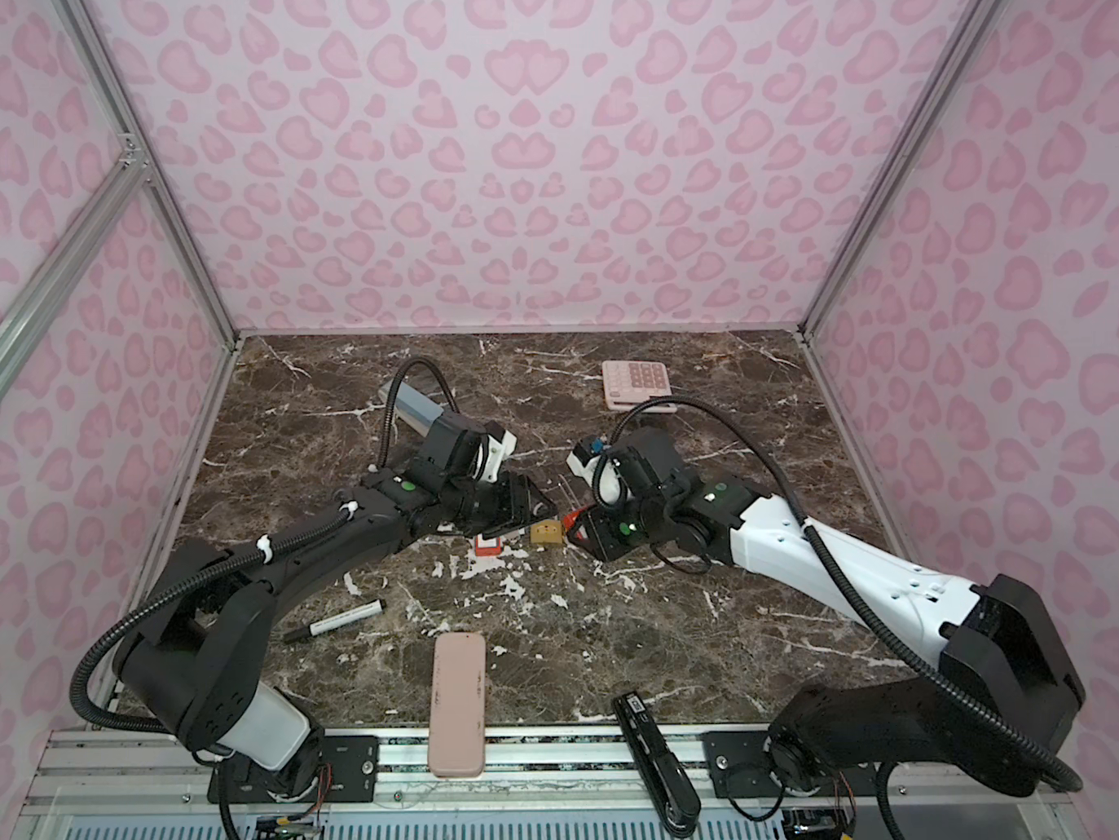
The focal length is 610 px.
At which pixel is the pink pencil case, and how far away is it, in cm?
(458, 656), 81.8 cm
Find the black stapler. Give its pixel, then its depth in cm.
(667, 780), 69.6 cm
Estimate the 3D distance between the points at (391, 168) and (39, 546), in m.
0.730
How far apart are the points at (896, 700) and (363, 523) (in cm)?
49.5
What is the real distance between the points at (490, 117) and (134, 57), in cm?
51.4
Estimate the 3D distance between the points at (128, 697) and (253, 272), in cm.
72.0
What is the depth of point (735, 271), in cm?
116.5
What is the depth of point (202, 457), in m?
1.054
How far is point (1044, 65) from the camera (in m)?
0.747
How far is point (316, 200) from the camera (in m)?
1.042
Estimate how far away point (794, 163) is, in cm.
99.2
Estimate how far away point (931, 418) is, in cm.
95.9
